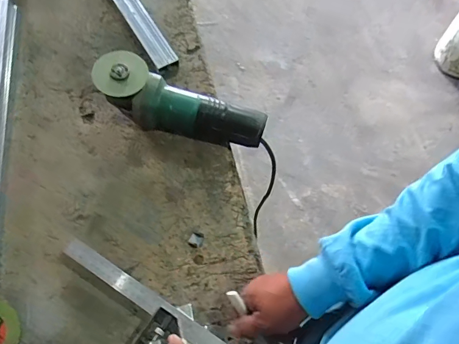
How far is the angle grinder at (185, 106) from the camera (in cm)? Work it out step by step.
Edge pixels: (92, 68), (259, 146)
Physical size: about 29.4 cm
Size in pixels = sqrt((259 - 92)^2 + (146 - 68)^2) = 184 px
Focal length: about 390 px
Depth = focal length * physical size / size in pixels = 390 * 29.4 / 184 = 62.3 cm
